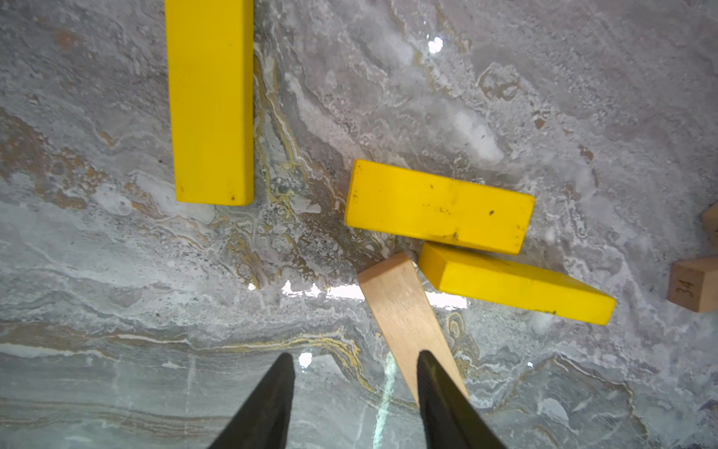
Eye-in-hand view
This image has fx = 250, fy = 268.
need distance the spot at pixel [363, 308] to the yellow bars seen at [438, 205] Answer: 2.7 in
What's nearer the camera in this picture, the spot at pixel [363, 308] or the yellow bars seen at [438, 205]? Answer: The yellow bars seen at [438, 205]
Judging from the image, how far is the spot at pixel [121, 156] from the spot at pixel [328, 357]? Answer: 5.6 in
